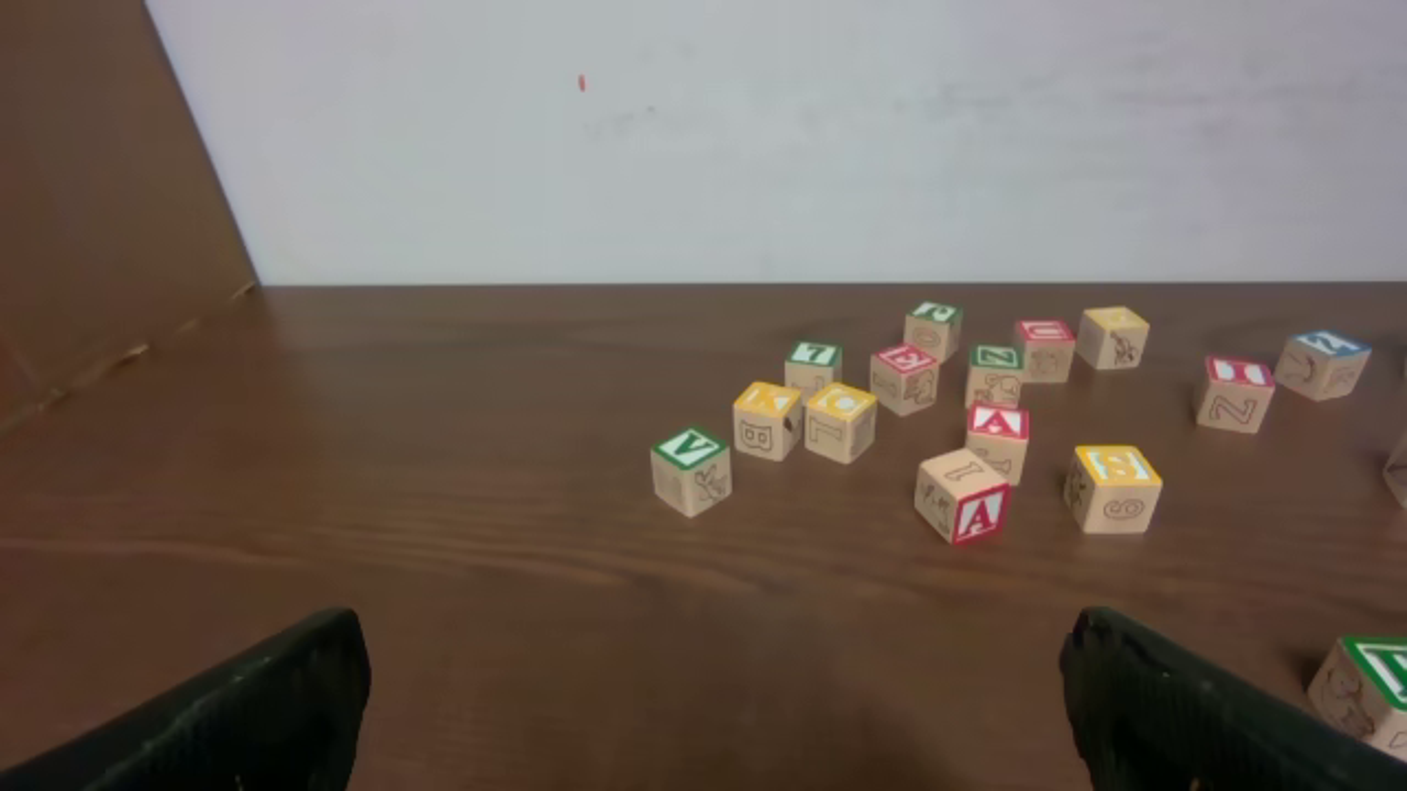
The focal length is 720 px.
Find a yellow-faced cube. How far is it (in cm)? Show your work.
Position in the image: (843, 407)
Edge pixels: (837, 460), (844, 385)
Size in the image = √((844 − 837)² + (460 − 385)²) = 75 px
Real size ≈ 4.1 cm
Depth = focal length × real size ÷ size in the image = 720 × 4.1 ÷ 75 = 39.4 cm
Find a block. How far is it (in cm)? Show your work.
Position in the image: (964, 491)
Edge pixels: (928, 461), (996, 530)
Size in the image = √((996 − 928)² + (530 − 461)²) = 97 px
Real size ≈ 4.6 cm
Depth = focal length × real size ÷ size in the image = 720 × 4.6 ÷ 97 = 34.1 cm
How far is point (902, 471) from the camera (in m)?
0.39
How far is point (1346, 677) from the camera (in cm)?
24.2
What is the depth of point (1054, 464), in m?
0.38
